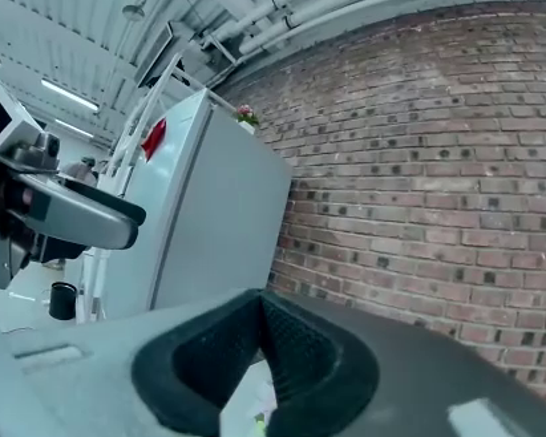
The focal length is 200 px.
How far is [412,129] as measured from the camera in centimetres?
68.9

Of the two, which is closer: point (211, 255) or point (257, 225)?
point (211, 255)

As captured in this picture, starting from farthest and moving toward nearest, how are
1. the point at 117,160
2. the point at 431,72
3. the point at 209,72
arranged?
1. the point at 209,72
2. the point at 117,160
3. the point at 431,72

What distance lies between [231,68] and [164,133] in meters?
1.352

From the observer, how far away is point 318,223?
873 millimetres

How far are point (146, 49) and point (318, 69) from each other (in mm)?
2183

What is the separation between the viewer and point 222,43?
128.2 cm

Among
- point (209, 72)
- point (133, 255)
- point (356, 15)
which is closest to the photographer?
point (133, 255)

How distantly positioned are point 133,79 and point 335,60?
2825 mm

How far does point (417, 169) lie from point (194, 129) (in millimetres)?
786

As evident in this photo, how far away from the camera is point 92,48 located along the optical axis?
4.900 ft

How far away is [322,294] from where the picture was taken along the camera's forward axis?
0.793 meters

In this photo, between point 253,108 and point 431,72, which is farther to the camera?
point 253,108

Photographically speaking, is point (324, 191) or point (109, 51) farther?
point (109, 51)

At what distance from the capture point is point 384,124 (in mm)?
764

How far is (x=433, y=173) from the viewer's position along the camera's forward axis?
62.4 centimetres

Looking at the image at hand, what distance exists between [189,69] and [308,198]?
179.2cm

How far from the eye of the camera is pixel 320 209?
34.66 inches

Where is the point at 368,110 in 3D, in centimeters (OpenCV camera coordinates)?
(45.7, -48.7, 81.9)

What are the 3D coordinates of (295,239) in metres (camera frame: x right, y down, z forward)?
(0.103, 0.098, 0.925)

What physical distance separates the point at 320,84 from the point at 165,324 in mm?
1307

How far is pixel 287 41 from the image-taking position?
47.44 inches

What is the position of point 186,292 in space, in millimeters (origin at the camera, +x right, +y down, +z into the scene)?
(-256, 231, 572)
